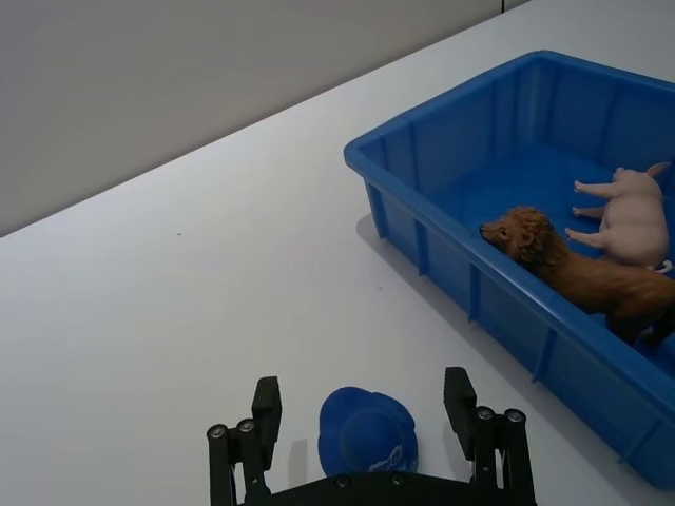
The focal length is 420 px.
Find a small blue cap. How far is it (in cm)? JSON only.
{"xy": [366, 432], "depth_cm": 17.0}
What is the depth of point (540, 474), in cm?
18.1
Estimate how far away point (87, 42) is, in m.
0.373
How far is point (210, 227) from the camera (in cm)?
35.1
